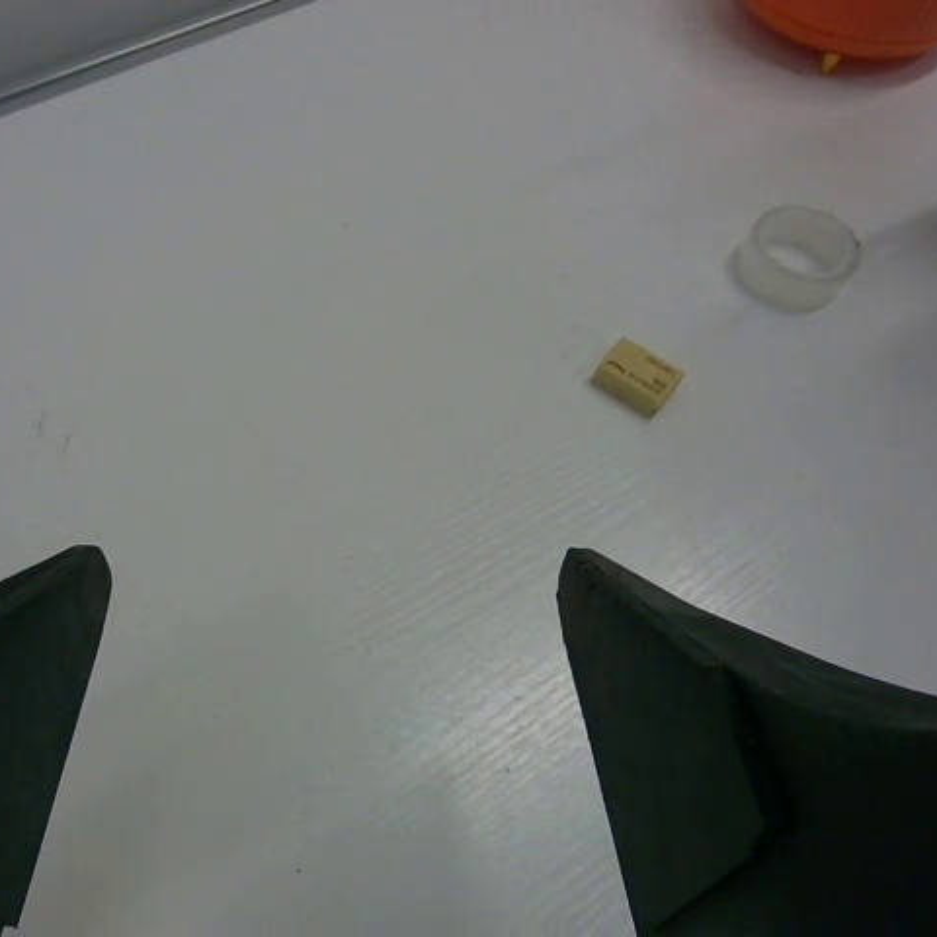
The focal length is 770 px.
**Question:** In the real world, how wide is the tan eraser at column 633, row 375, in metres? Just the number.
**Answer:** 0.031

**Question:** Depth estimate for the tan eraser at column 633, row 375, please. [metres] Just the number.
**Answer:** 0.332

